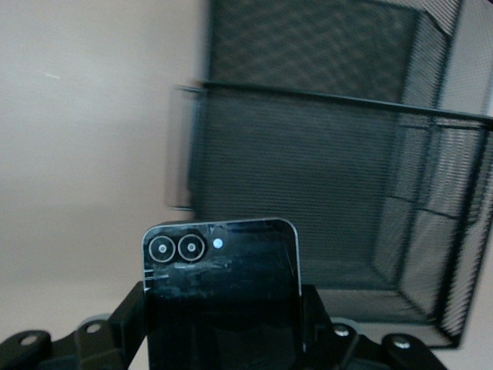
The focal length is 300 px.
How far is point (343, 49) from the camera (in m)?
0.347
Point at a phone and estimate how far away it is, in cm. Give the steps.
Position in the image: (223, 284)
Endpoints: (146, 300), (301, 292)
Apparent span = sqrt((301 - 146)**2 + (300 - 292)**2) = 155 px
Real span ~ 7.3 cm
Distance = focal length * real span / apparent span = 300 * 7.3 / 155 = 14.1 cm
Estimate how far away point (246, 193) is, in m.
0.360
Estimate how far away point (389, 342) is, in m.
0.101
